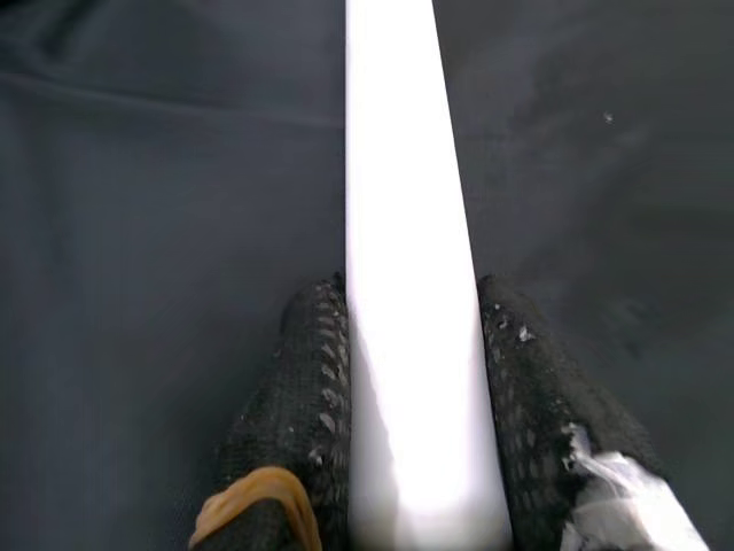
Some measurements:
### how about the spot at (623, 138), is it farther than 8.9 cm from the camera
Yes.

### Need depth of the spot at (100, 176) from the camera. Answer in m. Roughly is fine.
It's roughly 0.14 m from the lens.

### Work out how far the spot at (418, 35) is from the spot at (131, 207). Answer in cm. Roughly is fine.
Approximately 10 cm.

